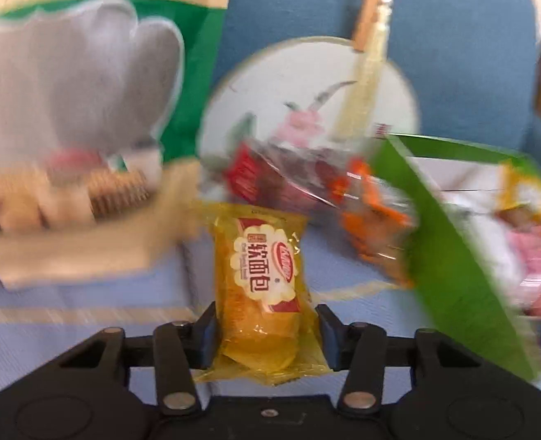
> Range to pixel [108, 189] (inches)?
5 inches.
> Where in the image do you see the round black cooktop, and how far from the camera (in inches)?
This image doesn't seem to have a round black cooktop in it.
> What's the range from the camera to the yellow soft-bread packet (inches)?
5 inches.
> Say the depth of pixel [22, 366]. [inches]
4 inches.
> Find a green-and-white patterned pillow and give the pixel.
There isn't a green-and-white patterned pillow in this view.
